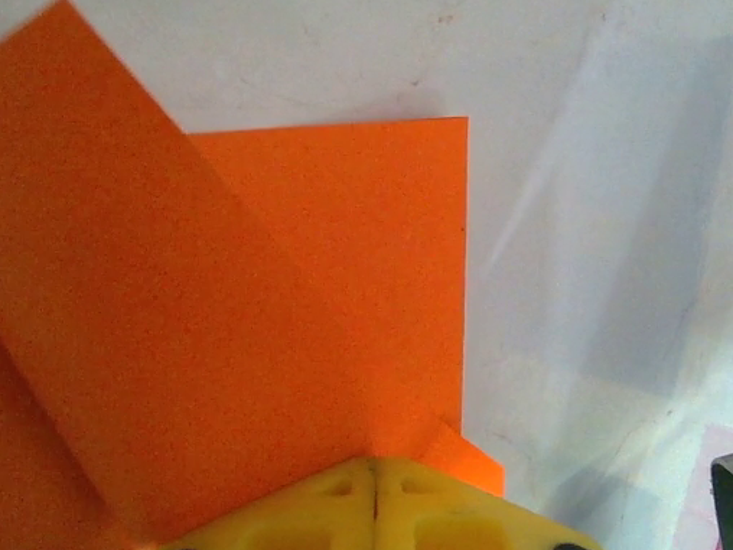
Say whether pixel (696,175) sits closer to the lens than pixel (439,455) does. Reply YES or NO. Answer: NO
Say whether pixel (647,319) sits closer to the lens than pixel (326,300) does. Reply YES or NO. Answer: NO
Say whether pixel (489,0) sits closer to the lens than pixel (683,533) does. Reply YES or NO. Answer: YES
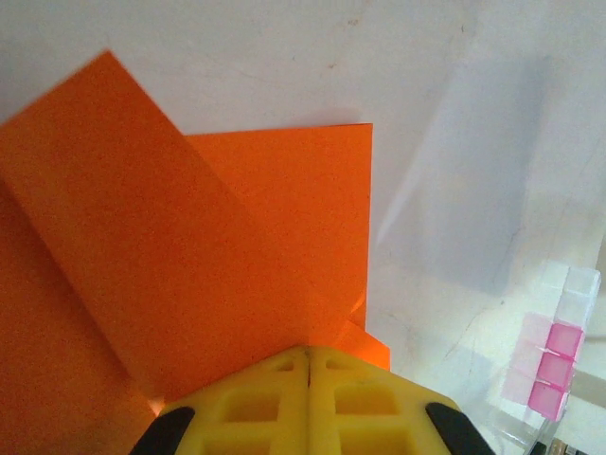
Say whether pixel (337,297) sits closer to the lens than pixel (550,391) does. Reply YES or NO. Answer: YES
Say whether pixel (285,42) sits closer to the lens than pixel (500,419) does. Reply YES or NO. Answer: YES
Say whether pixel (174,227) sits closer to the lens than pixel (524,55) does. Reply YES or NO. Answer: YES
